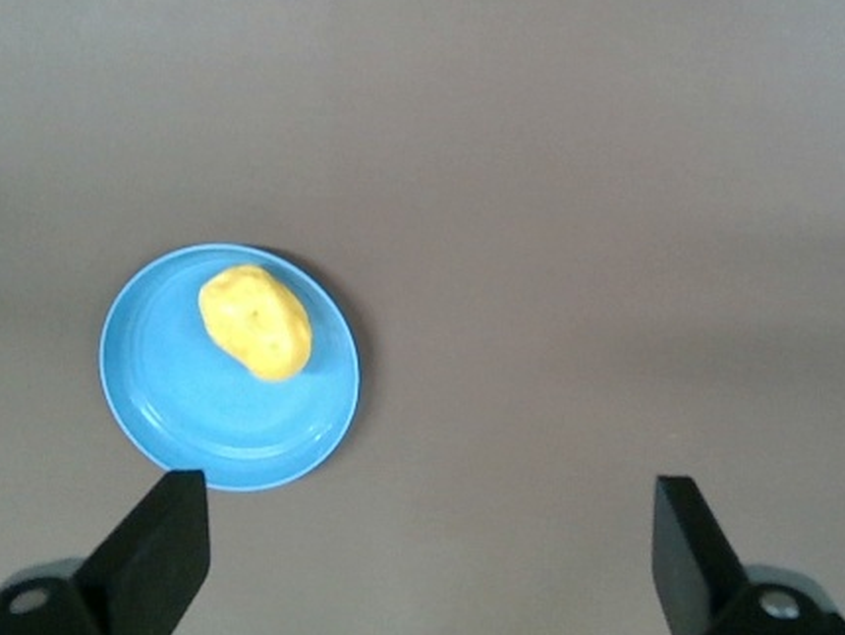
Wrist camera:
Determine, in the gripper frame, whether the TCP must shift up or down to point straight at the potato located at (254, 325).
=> down
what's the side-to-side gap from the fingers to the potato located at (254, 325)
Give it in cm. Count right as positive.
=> -15.0
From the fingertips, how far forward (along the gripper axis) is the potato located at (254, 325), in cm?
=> 36.7
